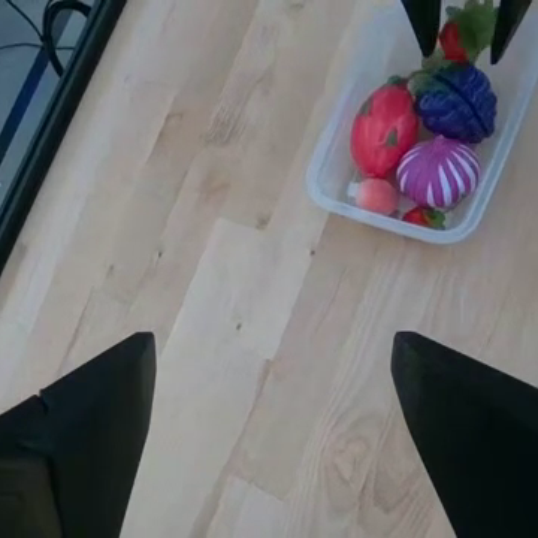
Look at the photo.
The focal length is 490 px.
The red fruit at <387, 121> width in cm? Answer: Approximately 6.1 centimetres
Is the width of the dark purple spiky fruit at <455, 96> above 4 centimetres? Answer yes or no. Answer: Yes
What is the distance between the dark purple spiky fruit at <455, 96> and the red fruit at <387, 121>, measured point to point in cm? Answer: Approximately 4.6 centimetres
distance from camera to the red fruit at <387, 121> in cm? Answer: Approximately 34.6 centimetres
